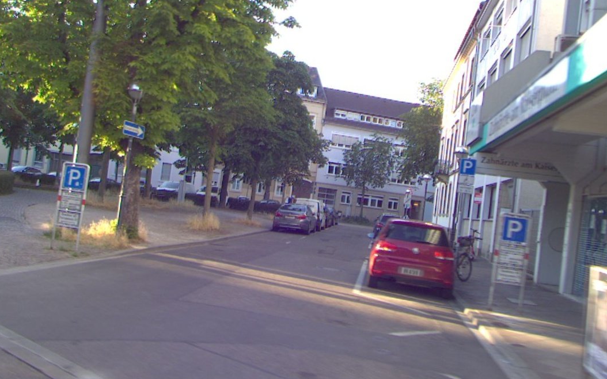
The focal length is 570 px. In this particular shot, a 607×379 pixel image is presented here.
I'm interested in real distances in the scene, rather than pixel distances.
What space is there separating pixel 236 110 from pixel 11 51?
8.09 metres

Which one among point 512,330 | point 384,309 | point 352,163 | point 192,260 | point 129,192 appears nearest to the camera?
point 512,330

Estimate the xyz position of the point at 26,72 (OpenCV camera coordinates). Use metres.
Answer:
(-6.70, -2.74, 13.63)

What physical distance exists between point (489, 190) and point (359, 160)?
123 feet

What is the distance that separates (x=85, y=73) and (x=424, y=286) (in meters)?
8.91

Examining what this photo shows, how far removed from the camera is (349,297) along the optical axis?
10.2 metres

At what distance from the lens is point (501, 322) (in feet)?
29.8

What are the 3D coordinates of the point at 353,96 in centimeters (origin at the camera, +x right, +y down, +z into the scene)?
(657, -1183, 7503)

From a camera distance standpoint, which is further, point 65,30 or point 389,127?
point 389,127

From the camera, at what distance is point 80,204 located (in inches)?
430

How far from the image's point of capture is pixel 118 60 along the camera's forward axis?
1321 cm

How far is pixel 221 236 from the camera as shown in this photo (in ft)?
68.5

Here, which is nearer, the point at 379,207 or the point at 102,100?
the point at 102,100

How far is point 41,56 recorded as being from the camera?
13.5 metres

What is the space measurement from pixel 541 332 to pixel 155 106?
9.33m

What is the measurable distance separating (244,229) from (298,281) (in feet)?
48.4

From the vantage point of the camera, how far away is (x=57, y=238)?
493 inches

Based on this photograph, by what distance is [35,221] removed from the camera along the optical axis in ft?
53.5

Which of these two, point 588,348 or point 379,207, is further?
point 379,207

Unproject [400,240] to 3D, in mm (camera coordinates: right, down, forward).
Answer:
(1928, 978, 11354)

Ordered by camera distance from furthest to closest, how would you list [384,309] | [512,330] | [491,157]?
[491,157] > [384,309] > [512,330]

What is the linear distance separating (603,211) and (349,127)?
2226 inches

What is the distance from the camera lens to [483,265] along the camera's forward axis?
71.6 feet
